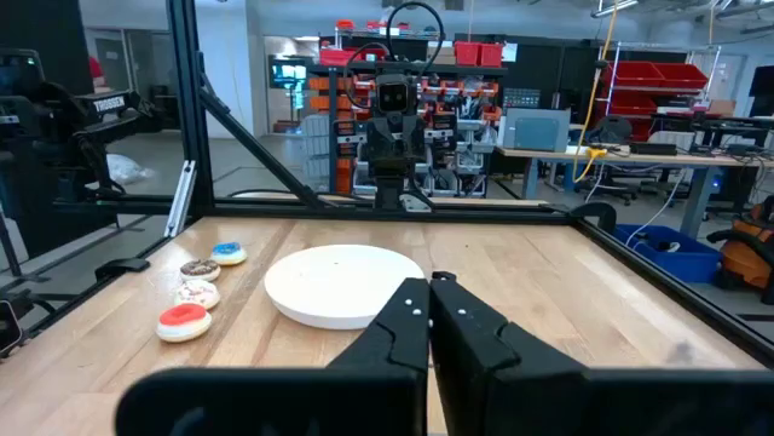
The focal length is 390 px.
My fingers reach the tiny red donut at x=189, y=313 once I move 21.5 centimetres left, 17.3 centimetres down and 24.3 centimetres forward.
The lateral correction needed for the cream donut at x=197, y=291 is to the left.
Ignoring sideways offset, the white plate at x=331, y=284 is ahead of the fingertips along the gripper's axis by 34.9 centimetres.
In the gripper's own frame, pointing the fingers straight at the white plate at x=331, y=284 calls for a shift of 8.5 centimetres left and 19.9 centimetres down.
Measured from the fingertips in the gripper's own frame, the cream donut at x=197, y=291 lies 23.2 centimetres left, 17.9 centimetres down and 29.5 centimetres forward.
